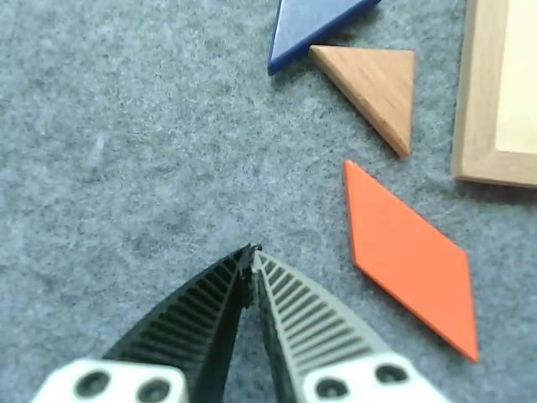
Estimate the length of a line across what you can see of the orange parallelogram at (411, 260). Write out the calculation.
Actual size ≈ 2.5 cm
Endpoints: (386, 291), (437, 230)
Size in pixels = √((437 − 386)² + (291 − 230)²) = 80 px
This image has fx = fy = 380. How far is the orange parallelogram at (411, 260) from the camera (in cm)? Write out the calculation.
Distance = focal length × actual size / size in pixels = 380 × 2.5 / 80 = 11.9 cm
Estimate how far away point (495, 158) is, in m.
0.121
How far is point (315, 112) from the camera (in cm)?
13.3
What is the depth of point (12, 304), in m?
0.135
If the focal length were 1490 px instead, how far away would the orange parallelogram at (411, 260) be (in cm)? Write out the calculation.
Distance = focal length × actual size / size in pixels = 1490 × 2.5 / 80 = 46.6 cm
